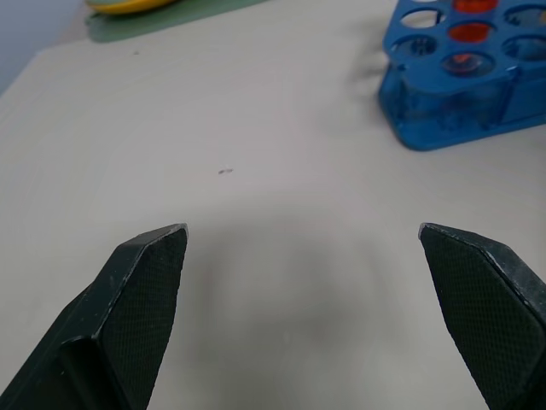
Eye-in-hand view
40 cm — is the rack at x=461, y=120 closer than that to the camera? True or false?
true

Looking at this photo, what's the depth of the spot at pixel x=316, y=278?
approx. 15.9 cm

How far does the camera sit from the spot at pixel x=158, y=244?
approx. 8.1 cm

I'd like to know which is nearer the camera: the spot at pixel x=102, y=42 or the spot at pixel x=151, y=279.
the spot at pixel x=151, y=279

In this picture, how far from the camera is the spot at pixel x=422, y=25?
approx. 23.7 cm

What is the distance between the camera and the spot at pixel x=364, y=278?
approx. 15.1 cm

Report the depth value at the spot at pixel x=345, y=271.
approx. 15.7 cm

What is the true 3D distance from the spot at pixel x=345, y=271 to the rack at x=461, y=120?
approx. 12.7 cm

